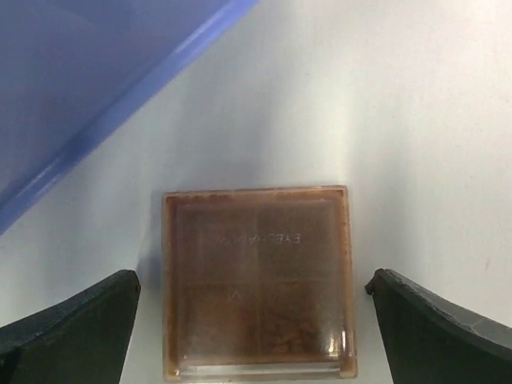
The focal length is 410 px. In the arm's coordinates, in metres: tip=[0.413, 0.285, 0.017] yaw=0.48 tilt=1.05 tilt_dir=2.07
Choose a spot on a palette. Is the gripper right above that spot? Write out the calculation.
Palette: at (257, 287)
Spot straight below the gripper: (254, 277)
Gap right in the picture ≈ 0.001 m
Gap up in the picture ≈ -0.004 m
Picture right, in the arm's axes = (cos(yaw), sin(yaw)) = (cos(0.48), sin(0.48)) = (0.887, 0.462)
Picture up, in the arm's axes = (-sin(yaw), cos(yaw)) = (-0.462, 0.887)
Move = gap right · picture right + gap up · picture up = 0.001 · (0.887, 0.462) + (-0.004) · (-0.462, 0.887) = (0.003, -0.003) m
New position = tip + move = (0.413, 0.285) + (0.003, -0.003) = (0.416, 0.282) m
Length of the move = √(0.003² + (-0.003)²) = 0.004 m
Lined up (within 0.02 m)? 0.004 < 0.02, so yes
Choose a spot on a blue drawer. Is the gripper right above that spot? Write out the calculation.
Blue drawer: at (28, 96)
Spot straight below the gripper: (254, 277)
Gap right in the picture ≈ -0.092 m
Gap up in the picture ≈ 0.073 m
Picture right, in the arm's axes = (cos(yaw), sin(yaw)) = (cos(0.48), sin(0.48)) = (0.887, 0.462)
Picture up, in the arm's axes = (-sin(yaw), cos(yaw)) = (-0.462, 0.887)
Move = gap right · picture right + gap up · picture up = -0.092 · (0.887, 0.462) + 0.073 · (-0.462, 0.887) = (-0.115, 0.022) m
New position = tip + move = (0.413, 0.285) + (-0.115, 0.022) = (0.298, 0.307) m
Length of the move = √((-0.115)² + 0.022²) = 0.117 m
Lined up (within 0.02 m)? 0.117 ≥ 0.02, so no
